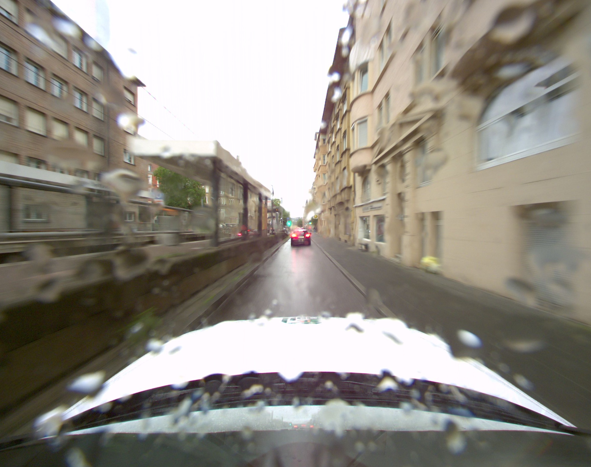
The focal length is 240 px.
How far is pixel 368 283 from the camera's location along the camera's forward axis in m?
6.13

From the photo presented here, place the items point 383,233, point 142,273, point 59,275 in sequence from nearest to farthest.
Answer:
point 59,275 < point 142,273 < point 383,233

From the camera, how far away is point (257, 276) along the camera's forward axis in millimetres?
7868

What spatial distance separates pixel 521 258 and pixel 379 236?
9128 millimetres

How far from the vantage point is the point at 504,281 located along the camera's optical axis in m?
4.91

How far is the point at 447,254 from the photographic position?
683cm

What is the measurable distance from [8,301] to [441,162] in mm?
8756

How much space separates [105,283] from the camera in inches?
102

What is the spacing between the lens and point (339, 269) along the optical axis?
8.60 metres

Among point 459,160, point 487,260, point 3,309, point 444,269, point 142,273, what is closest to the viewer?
point 3,309

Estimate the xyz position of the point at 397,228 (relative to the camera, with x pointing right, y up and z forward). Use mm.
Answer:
(4412, 240, 10275)

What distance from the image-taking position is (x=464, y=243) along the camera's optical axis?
611 cm

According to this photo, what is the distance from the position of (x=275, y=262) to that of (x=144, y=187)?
34.0 m

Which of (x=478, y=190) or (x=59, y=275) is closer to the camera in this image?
(x=59, y=275)

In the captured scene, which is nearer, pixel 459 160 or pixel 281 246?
pixel 459 160

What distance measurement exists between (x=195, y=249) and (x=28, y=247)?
7804mm

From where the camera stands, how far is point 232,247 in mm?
7253

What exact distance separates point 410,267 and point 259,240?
6890 mm

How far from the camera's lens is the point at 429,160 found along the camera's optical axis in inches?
311

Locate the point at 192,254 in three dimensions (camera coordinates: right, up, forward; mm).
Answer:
(-2168, -436, 5037)

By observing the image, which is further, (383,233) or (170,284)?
(383,233)

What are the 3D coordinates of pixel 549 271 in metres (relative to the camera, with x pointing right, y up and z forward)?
(4.57, -0.67, 4.28)

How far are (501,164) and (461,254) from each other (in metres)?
2.36
